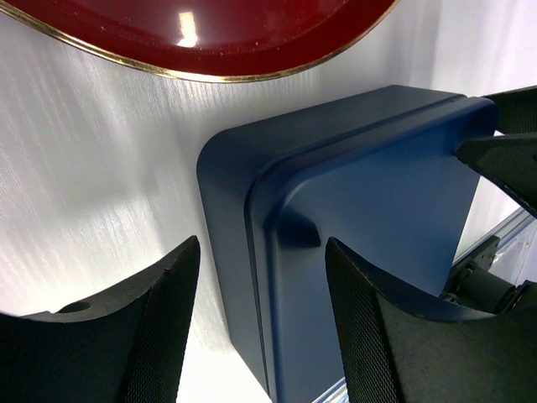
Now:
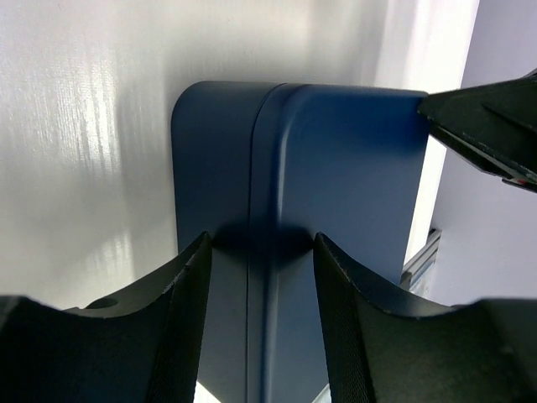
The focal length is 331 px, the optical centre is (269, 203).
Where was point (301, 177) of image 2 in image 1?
[299, 279]
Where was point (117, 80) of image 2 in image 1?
[162, 204]
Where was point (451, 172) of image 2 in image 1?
out of view
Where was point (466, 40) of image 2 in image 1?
out of view
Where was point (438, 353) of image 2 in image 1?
on the gripper
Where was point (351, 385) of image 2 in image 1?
on the gripper
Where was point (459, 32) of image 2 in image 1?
out of view
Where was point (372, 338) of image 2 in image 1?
on the gripper
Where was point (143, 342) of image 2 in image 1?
on the gripper
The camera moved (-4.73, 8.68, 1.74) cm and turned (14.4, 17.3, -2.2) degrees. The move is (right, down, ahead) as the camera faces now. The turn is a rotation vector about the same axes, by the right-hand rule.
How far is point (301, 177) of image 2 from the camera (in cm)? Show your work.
Same point in image 1: (299, 279)
Lens distortion: small
Without the rotation = (299, 279) rotated by (-14.4, -17.3, 2.2) degrees = (190, 377)
Disparity in y = 377 − 177 = 200 px
Pixels from centre = 377 − 203 = 174 px
Depth = (focal length × move down − pixels from centre × move ahead) / disparity = (331 × 8.68 − 174 × 1.74) / 200 = (2873.08 − 302.76) / 200 = 2570.32 / 200 = 12.9 cm
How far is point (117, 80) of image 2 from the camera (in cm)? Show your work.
Same point in image 1: (162, 204)
Lens distortion: small
Without the rotation = (162, 204) rotated by (-14.4, -17.3, 2.2) degrees = (27, 290)
Disparity in y = 290 − 80 = 210 px
Pixels from centre = 290 − 203 = 87 px
Depth = (focal length × move down − pixels from centre × move ahead) / disparity = (331 × 8.68 − 87 × 1.74) / 210 = (2873.08 − 151.38) / 210 = 2721.7 / 210 = 13.0 cm
